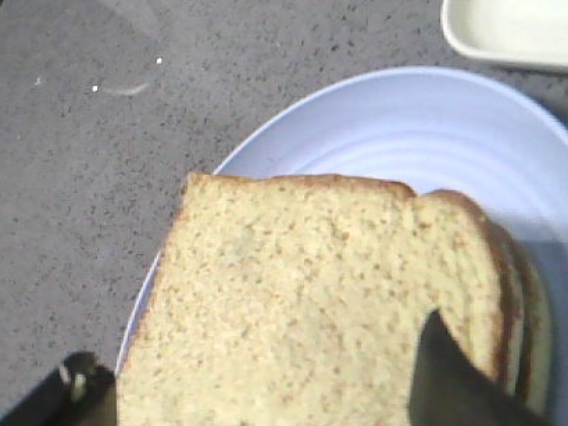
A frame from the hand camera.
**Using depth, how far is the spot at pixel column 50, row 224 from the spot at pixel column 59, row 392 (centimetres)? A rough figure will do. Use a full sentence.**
The straight-line distance between the spot at pixel column 50, row 224 and the spot at pixel column 59, row 392 is 42 cm.

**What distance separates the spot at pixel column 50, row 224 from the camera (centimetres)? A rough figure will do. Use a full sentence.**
Along the camera's viewing axis, the spot at pixel column 50, row 224 is 49 cm out.

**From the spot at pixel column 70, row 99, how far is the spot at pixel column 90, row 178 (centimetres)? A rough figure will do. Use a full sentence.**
The segment joining the spot at pixel column 70, row 99 and the spot at pixel column 90, row 178 has a length of 12 cm.

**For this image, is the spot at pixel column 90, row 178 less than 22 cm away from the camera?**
No.

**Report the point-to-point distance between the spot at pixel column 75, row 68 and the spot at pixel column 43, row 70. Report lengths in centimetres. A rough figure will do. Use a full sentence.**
distance from the spot at pixel column 75, row 68 to the spot at pixel column 43, row 70 is roughly 7 cm

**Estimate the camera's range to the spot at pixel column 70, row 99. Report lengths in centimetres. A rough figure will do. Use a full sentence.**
The spot at pixel column 70, row 99 sits 57 cm from the camera.

